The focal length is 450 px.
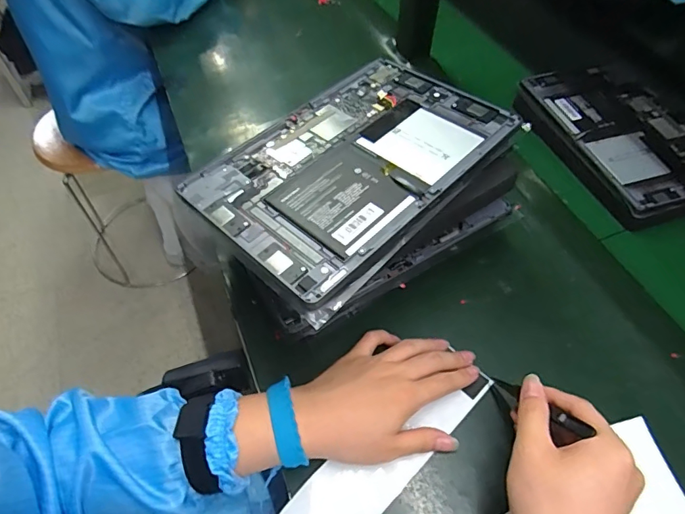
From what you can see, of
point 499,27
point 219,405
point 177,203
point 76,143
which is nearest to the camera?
point 219,405

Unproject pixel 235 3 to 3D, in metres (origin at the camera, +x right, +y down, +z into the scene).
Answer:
(-0.208, -0.494, 0.884)

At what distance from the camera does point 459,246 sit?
1.416 feet

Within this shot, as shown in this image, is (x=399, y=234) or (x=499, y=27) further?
(x=499, y=27)

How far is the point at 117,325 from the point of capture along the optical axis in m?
1.353

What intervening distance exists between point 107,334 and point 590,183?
1.321m

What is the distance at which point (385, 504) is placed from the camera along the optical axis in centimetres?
36.1

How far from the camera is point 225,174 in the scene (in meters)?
0.378

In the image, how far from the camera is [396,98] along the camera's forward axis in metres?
0.432

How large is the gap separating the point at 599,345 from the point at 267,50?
2.099 feet

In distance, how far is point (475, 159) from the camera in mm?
366

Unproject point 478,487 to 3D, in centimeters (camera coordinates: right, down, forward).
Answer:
(10.8, 18.4, 36.2)

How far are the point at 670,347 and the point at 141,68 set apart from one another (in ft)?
3.173

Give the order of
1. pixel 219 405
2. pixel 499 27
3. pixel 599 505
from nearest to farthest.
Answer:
pixel 599 505 → pixel 219 405 → pixel 499 27

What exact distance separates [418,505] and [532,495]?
10.9 centimetres

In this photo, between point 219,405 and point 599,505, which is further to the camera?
point 219,405

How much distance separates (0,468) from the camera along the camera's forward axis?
0.941 feet

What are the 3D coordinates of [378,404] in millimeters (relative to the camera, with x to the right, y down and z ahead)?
(28, 116, 357)

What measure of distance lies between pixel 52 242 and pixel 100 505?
1.376 meters

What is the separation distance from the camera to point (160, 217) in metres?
1.343

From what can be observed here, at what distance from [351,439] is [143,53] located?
0.845 meters

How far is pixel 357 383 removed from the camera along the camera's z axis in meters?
0.367

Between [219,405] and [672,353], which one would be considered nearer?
[219,405]
